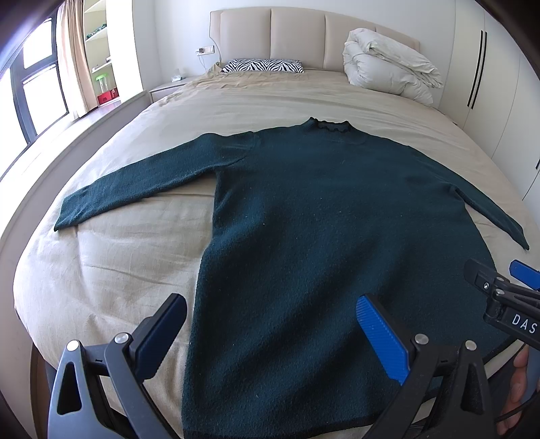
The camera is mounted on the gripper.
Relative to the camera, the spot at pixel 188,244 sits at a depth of 0.228 m.
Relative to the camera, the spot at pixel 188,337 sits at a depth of 0.165 m.
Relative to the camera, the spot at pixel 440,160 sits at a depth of 0.403 m.
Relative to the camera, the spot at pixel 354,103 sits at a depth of 0.641 m.
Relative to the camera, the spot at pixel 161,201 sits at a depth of 0.269 m.
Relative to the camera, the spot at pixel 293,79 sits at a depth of 0.975 m.
